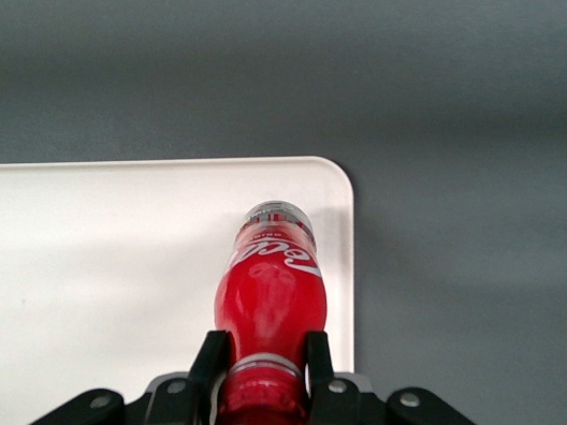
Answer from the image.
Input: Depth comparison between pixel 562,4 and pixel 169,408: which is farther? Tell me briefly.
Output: Given pixel 562,4 and pixel 169,408, the farther one from the lens is pixel 562,4.
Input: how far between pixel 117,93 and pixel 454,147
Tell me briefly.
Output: distance from pixel 117,93 to pixel 454,147 is roughly 29.7 cm
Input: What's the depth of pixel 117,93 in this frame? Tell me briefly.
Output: Seen from the camera, pixel 117,93 lies at a depth of 36.5 cm.
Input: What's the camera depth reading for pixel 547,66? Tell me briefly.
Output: Pixel 547,66 appears at a camera distance of 33.9 cm.
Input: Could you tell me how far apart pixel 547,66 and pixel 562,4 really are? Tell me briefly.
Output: Taking depth into account, pixel 547,66 and pixel 562,4 are 5.0 cm apart.
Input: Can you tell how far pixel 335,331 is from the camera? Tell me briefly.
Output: The estimated depth of pixel 335,331 from the camera is 36.9 cm.
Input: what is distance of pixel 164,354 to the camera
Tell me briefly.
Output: Pixel 164,354 lies at roughly 38.1 cm from the camera.
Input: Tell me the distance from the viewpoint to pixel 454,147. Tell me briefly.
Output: Measured from the camera, pixel 454,147 is 34.9 cm away.
